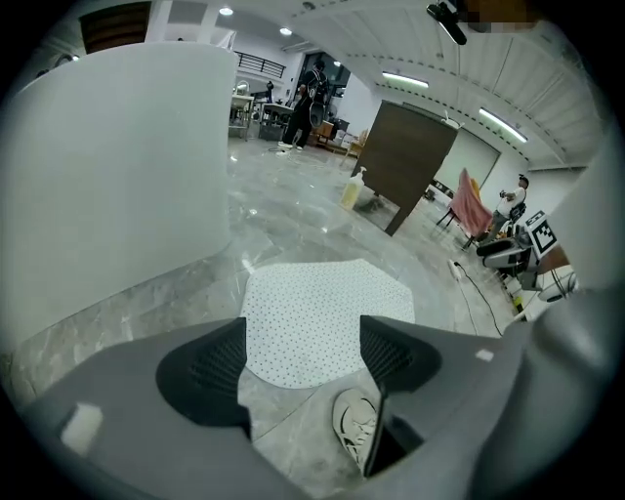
Quick check: how far is the bath mat @ (317,317) from the spot at pixel (407,310) (cm)? Answer: 39.3 cm
Quick one: how much further out is the spot at pixel (344,148) than the spot at pixel (296,368) (cm)? Answer: 425.2 cm
In terms of distance to the camera, which is greater: the spot at pixel (182,288) or the spot at pixel (407,310)? Answer: the spot at pixel (407,310)
Which is the far one, the spot at pixel (343,238) or the bath mat @ (317,317)? Answer: the spot at pixel (343,238)
Is the spot at pixel (190,176) nearer the camera than the spot at pixel (299,194), or is it the reverse? Answer: the spot at pixel (190,176)
Calculate the distance from the spot at pixel (299,194) to the spot at pixel (190,176). (Unit: cm) Answer: 78.1 cm
